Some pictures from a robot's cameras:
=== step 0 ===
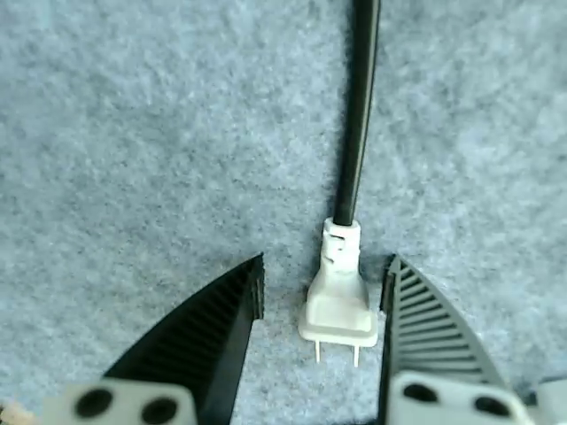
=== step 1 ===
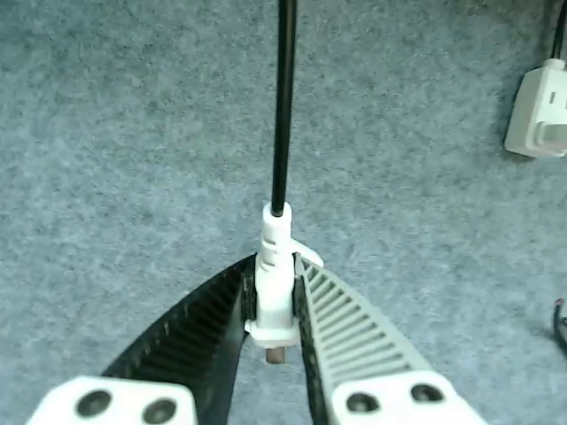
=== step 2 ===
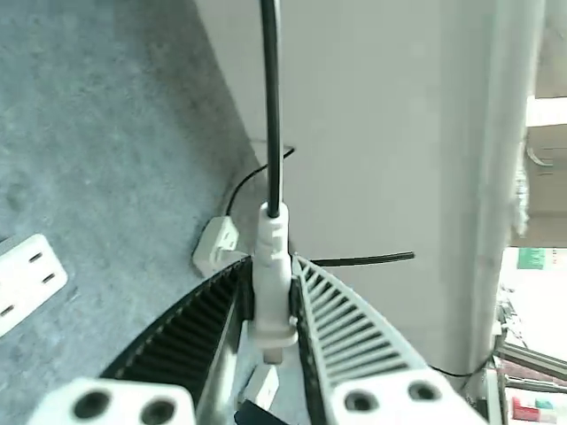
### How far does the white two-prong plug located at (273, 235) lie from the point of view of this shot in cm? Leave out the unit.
11.5

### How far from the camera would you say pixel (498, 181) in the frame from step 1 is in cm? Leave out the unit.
25.5

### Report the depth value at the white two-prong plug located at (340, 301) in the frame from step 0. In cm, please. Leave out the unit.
13.8

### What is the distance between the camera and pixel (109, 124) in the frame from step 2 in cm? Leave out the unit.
26.8

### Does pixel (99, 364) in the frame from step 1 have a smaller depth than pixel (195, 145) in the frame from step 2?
yes

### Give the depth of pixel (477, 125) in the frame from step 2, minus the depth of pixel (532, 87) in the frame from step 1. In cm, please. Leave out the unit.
13.0

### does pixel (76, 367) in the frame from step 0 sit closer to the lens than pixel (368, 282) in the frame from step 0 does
no

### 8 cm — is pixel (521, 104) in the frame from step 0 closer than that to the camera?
no

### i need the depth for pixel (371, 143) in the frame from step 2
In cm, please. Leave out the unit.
41.6

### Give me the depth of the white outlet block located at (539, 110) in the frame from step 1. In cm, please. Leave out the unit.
23.2

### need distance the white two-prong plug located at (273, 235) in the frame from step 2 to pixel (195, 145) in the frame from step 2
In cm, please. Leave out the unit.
27.4

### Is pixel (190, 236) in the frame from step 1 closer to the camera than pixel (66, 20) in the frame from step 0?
no

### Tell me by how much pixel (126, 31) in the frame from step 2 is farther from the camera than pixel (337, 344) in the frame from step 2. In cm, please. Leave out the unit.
20.1

